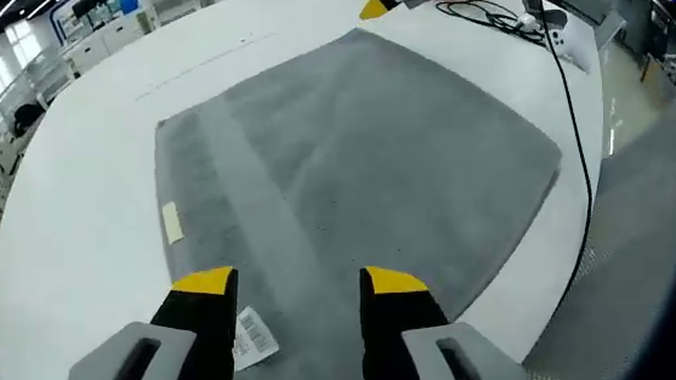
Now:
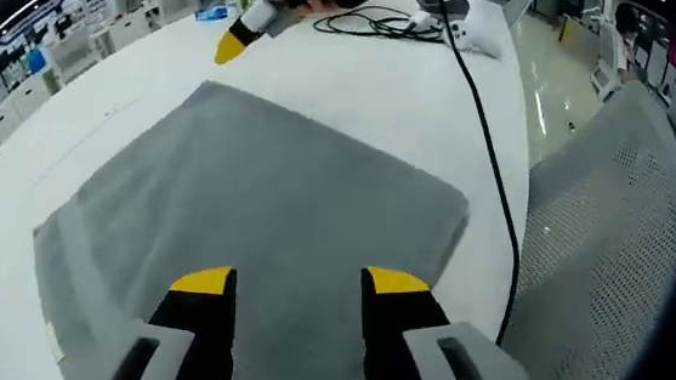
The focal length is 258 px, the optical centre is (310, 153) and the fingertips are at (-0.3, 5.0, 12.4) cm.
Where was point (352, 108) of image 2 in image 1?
[477, 74]
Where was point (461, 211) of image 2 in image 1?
[555, 164]
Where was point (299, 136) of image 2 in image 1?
[438, 81]
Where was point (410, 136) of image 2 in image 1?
[522, 105]
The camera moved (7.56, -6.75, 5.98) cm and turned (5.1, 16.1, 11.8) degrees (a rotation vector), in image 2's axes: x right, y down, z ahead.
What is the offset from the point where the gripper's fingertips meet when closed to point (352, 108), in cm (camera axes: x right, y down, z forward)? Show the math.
Same point in image 1: (477, 74)
Lens distortion: too large to triangulate
Depth ≈ 30.1 cm
Right of the camera = (x - centre x) × depth / focal length = (352 - 310) × 30.1 / 258 = 4.9 cm
Down from the camera = (y - centre y) × depth / focal length = (108 - 153) × 30.1 / 258 = -5.2 cm
From the fingertips = (right, down, depth) - fingertips = (4.9, -5.2, 30.1) - (-0.3, 5.0, 12.4) = (5.2, -10.2, 17.7) cm
Is that point where the fingertips would close? no
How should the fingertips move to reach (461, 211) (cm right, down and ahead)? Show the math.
Same point in image 1: (555, 164)
Lens distortion: too large to triangulate
Depth ≈ 18.4 cm
Right of the camera ≈ 12.6 cm
Down from the camera ≈ 4.8 cm
From the fingertips = (right, down, depth) - fingertips = (12.6, 4.8, 18.4) - (-0.3, 5.0, 12.4) = (12.9, -0.2, 6.0) cm
Is that point where the fingertips would close? no
